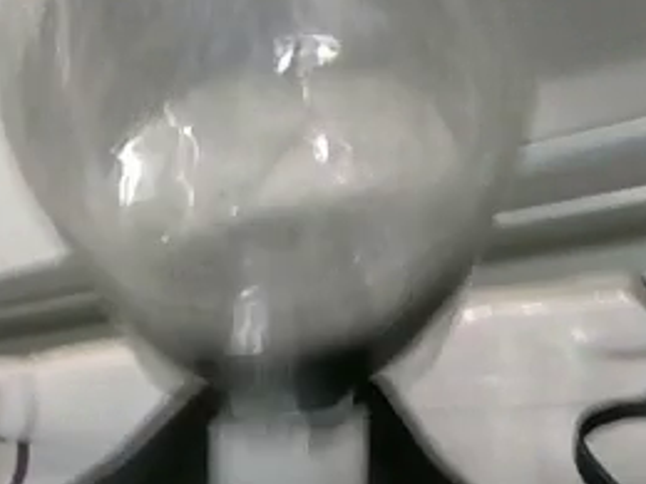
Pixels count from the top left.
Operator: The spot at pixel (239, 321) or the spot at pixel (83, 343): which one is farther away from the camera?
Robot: The spot at pixel (83, 343)
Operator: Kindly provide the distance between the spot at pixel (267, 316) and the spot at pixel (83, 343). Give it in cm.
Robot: 25.2 centimeters
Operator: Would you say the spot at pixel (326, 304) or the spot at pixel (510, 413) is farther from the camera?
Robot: The spot at pixel (510, 413)
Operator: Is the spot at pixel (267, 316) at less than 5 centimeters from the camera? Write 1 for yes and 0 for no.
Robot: 0
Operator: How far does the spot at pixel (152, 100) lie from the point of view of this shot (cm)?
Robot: 12.3 centimeters
